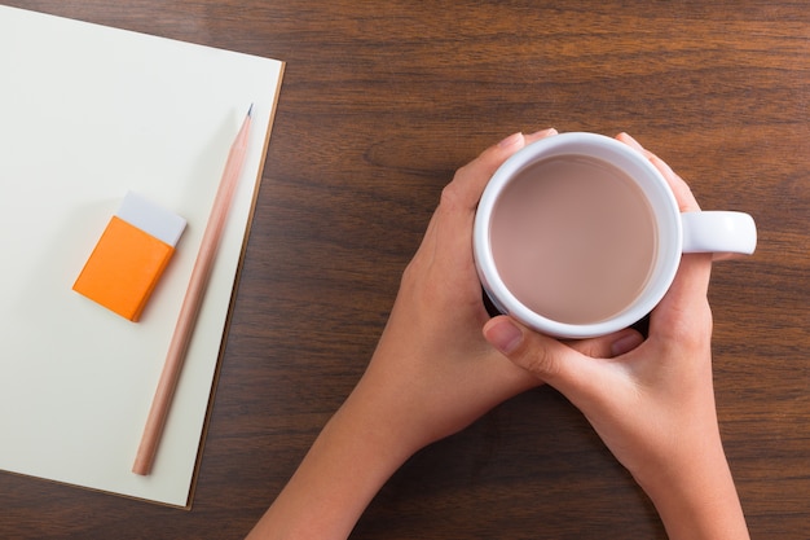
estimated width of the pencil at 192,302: 0.008 metres
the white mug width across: 0.073 metres
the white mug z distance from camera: 0.306 metres
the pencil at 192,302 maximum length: 0.195 metres
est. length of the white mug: 0.107 metres
